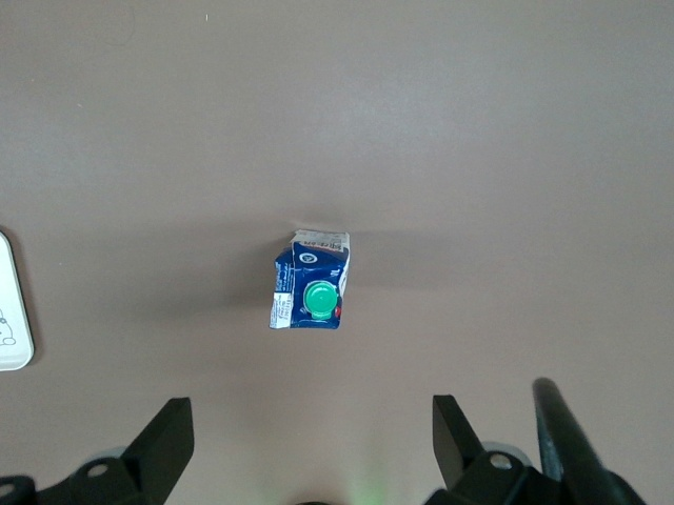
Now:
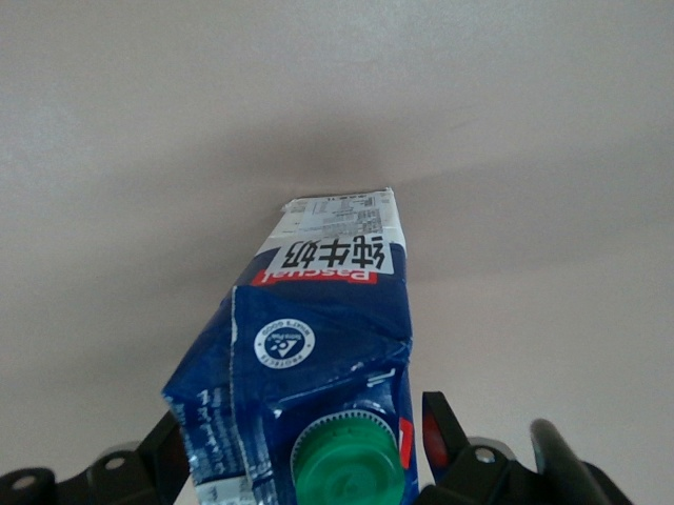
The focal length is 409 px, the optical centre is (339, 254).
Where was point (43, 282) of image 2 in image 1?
[150, 249]
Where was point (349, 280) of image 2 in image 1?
[328, 250]
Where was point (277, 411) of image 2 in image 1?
[303, 274]
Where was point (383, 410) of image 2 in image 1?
[334, 282]
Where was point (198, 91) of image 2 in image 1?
[266, 170]
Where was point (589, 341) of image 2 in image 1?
[439, 335]
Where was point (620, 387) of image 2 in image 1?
[455, 367]
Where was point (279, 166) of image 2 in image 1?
[296, 212]
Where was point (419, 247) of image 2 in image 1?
[357, 266]
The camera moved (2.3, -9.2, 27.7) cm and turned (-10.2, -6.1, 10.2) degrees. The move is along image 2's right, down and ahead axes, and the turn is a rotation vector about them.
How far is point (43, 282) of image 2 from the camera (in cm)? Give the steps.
In image 1: (150, 249)
Lens distortion: small
Corrected for the turn = (150, 249) rotated by (10.2, 6.1, -10.2) degrees = (194, 206)
Shift in x = 194 - 43 = 151 px
Pixels from centre = 194 - 339 = -145 px
Depth = (focal length * move right - pixels from centre * move ahead) / shift = (409 * 2.3 - (-145) * 27.7) / 151 = (940.7 - (-4016.5)) / 151 = 4957.2 / 151 = 32.8 cm
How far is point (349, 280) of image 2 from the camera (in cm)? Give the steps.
In image 1: (328, 250)
Lens distortion: small
Corrected for the turn = (328, 250) rotated by (10.2, 6.1, -10.2) degrees = (365, 175)
Shift in y = 175 - 280 = -105 px
Pixels from centre = 175 - 254 = -79 px
Depth = (focal length * move down - pixels from centre * move ahead) / shift = (409 * (-9.2) - (-79) * 27.7) / (-105) = (-3762.8 - (-2188.3)) / (-105) = -1574.5 / (-105) = 15.0 cm
